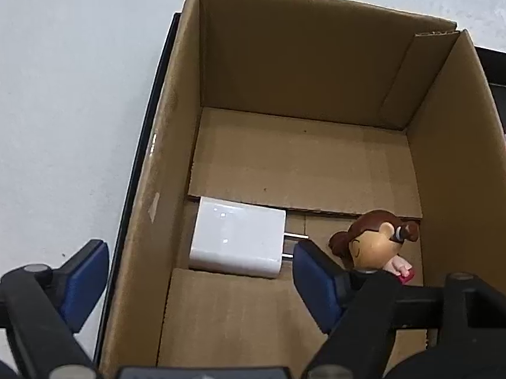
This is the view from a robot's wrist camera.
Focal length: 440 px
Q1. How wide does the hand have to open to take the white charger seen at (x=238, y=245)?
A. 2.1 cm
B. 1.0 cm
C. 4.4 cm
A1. C. 4.4 cm

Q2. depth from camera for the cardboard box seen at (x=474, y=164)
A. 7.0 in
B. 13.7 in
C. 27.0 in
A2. A. 7.0 in

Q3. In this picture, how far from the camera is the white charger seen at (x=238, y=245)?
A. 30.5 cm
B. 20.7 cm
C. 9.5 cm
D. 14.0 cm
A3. B. 20.7 cm

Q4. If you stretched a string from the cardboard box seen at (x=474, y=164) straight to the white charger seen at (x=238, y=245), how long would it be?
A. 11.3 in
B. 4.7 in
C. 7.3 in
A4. B. 4.7 in

